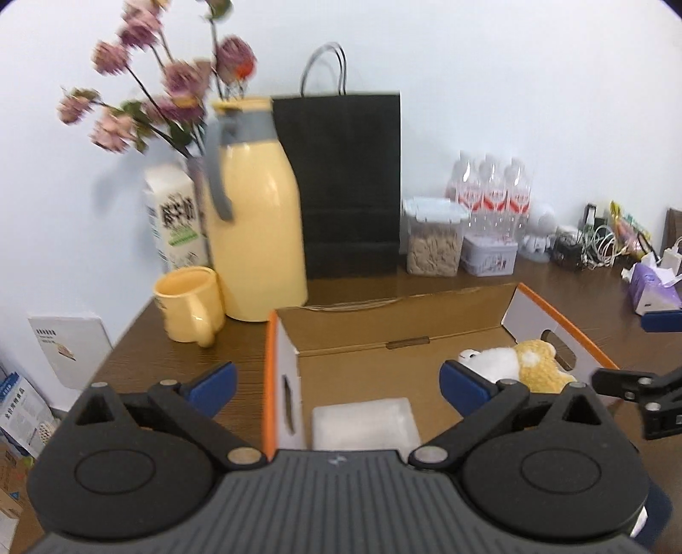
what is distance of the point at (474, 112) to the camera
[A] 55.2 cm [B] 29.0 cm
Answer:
A
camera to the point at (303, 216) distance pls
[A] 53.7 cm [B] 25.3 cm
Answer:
A
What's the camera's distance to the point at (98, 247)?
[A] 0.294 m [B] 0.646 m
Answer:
B
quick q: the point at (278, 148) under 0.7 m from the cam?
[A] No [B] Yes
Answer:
B
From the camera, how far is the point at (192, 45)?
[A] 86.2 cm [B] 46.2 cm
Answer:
B
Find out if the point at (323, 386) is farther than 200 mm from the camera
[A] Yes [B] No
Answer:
A
